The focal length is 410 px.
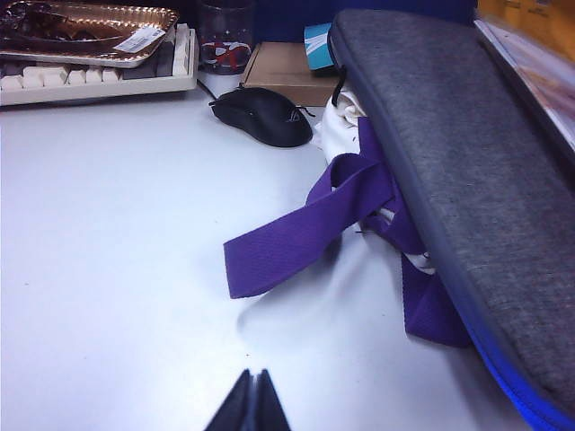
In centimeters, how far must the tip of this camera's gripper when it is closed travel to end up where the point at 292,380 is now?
14.5

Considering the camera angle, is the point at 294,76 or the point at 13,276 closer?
the point at 13,276

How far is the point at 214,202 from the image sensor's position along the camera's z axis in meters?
0.360

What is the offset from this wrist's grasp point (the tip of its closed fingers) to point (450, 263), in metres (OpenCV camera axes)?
(0.089, -0.012, 0.113)

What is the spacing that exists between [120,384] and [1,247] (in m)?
0.168

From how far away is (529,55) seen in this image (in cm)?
36.5

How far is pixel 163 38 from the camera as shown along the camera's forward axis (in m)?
0.501

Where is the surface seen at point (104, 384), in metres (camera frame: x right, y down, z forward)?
(-0.103, 0.094, 0.226)

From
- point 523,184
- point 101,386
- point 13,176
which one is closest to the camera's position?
point 101,386

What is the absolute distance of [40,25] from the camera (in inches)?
20.91

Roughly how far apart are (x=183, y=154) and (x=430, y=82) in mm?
248

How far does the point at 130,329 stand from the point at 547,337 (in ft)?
0.740

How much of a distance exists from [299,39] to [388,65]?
1.102 ft

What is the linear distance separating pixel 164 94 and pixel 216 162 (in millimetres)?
195

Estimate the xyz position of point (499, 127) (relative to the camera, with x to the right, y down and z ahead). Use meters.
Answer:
(0.147, -0.061, 0.291)

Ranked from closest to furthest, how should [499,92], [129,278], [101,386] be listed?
[101,386] < [129,278] < [499,92]

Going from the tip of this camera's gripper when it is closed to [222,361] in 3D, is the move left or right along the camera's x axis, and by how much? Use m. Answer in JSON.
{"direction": "left", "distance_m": 0.032}

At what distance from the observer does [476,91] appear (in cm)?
32.6

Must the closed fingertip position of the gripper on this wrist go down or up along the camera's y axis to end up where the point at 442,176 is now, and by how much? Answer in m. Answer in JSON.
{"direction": "up", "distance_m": 0.060}

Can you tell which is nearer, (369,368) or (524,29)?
(369,368)

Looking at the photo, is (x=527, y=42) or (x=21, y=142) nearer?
(x=527, y=42)

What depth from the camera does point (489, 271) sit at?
0.202 m

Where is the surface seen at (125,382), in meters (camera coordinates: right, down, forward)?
(-0.093, 0.093, 0.227)

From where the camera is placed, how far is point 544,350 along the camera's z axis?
17.5 cm

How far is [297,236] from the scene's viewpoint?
248 millimetres

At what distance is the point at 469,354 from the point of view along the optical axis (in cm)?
24.4

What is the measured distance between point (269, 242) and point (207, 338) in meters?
0.071
